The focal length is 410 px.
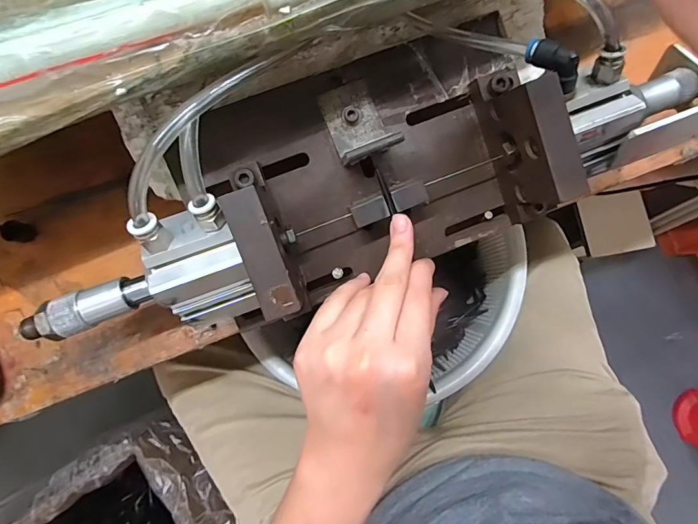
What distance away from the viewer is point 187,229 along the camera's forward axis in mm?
230

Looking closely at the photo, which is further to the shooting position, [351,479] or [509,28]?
[509,28]

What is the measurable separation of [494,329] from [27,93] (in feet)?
1.520

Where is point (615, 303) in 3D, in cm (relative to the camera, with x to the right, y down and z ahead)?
(73.1, 11.2, 109.7)

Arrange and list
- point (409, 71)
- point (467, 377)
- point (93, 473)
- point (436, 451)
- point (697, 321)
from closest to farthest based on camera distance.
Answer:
point (409, 71)
point (436, 451)
point (467, 377)
point (93, 473)
point (697, 321)

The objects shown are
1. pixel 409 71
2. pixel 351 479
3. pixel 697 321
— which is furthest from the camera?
pixel 697 321

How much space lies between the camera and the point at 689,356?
1.012 metres

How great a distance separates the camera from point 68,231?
0.327 m

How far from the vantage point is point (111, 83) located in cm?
18.7

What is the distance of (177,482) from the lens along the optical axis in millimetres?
550

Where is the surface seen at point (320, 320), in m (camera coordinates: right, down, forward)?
(-0.015, 0.031, 0.231)

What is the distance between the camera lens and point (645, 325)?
1061mm

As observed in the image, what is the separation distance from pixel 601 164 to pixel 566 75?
74 millimetres

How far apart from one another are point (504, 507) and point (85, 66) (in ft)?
1.272

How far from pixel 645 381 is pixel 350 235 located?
1177 mm

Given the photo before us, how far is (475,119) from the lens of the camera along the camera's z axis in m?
0.280

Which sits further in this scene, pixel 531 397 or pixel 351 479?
pixel 531 397

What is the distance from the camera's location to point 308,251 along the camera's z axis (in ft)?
0.940

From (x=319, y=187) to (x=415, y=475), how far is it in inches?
11.66

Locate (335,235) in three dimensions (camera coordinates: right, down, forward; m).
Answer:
(-0.009, -0.019, 0.285)

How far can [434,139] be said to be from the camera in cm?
27.8

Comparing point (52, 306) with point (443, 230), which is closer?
point (52, 306)

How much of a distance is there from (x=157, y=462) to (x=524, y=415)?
0.457 m
